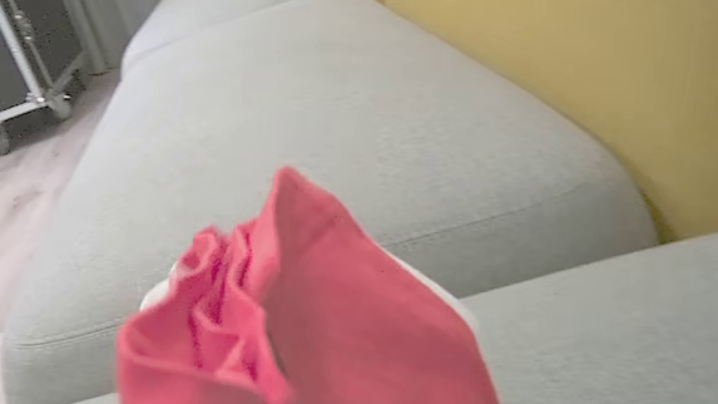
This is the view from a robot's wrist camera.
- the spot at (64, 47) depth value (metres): 2.73
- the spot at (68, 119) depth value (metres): 2.49
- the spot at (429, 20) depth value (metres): 1.08
